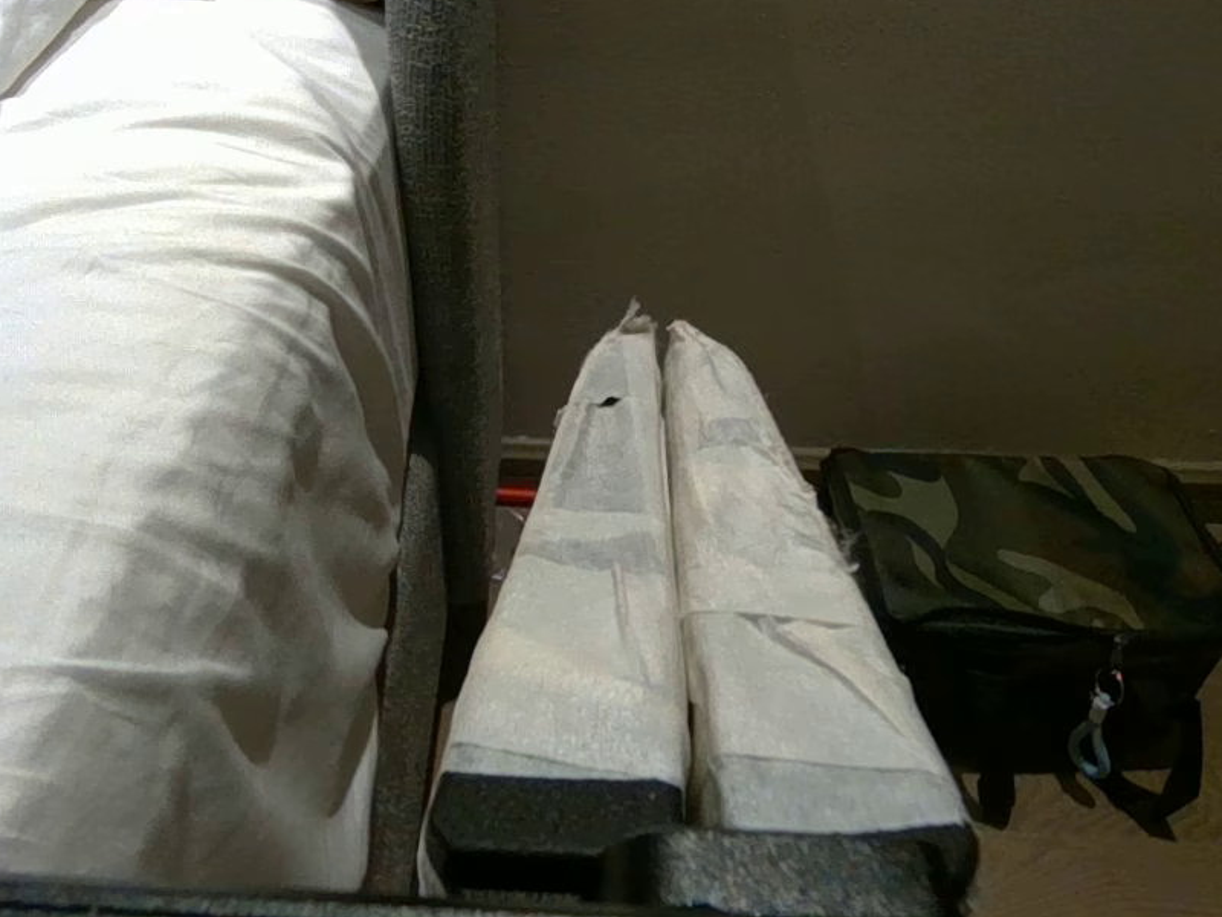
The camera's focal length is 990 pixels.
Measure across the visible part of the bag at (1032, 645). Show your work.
Real size ≈ 26.4 cm
Opposite edges: (1029, 771), (1038, 457)
Size in pixels = √((1038 − 1029)² + (771 − 457)²) = 314 px
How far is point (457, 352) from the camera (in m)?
0.636
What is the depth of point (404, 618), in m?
0.567
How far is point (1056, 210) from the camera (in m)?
0.846
